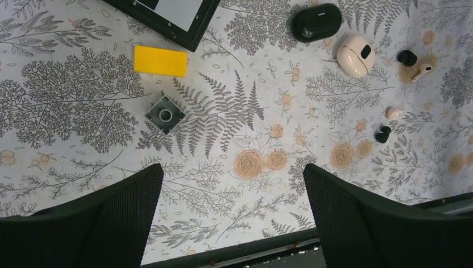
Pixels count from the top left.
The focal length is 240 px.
I need to know whether the pale stemmed earbud at pixel x=426, y=67 is less than 16 cm from the hand's fingertips. Return JSON.
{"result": false}
Q: how far are the fingertips from the black earbud at pixel x=381, y=136 (cm)? Return JSON.
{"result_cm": 30.7}
